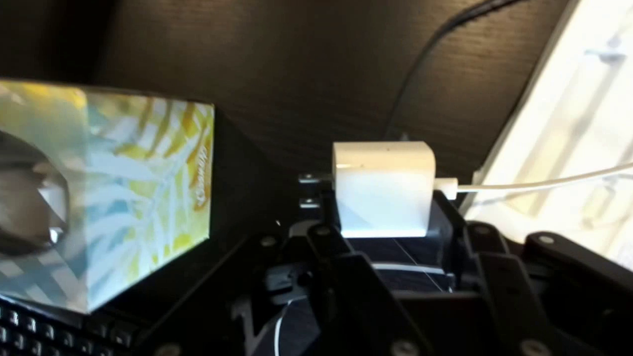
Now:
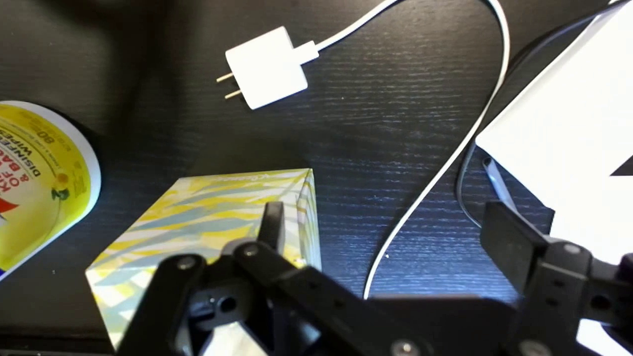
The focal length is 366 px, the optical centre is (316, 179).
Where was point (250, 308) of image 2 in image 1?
on the gripper
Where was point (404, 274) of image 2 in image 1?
hidden
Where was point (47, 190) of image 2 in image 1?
out of view
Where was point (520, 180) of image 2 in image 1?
hidden
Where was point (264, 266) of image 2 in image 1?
on the gripper
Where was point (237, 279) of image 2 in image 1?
on the gripper
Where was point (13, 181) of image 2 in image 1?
out of view
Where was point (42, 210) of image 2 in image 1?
out of view
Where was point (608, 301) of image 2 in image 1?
on the gripper
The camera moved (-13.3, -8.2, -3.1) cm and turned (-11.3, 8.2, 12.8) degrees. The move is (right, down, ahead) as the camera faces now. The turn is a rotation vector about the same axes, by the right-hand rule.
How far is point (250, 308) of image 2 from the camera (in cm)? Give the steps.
Match in image 1: it moves with the camera, so can't triangulate
Estimated depth ≈ 11.7 cm
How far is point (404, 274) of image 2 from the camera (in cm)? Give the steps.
Match in image 1: hidden, so can't triangulate
Estimated depth ≈ 33.4 cm
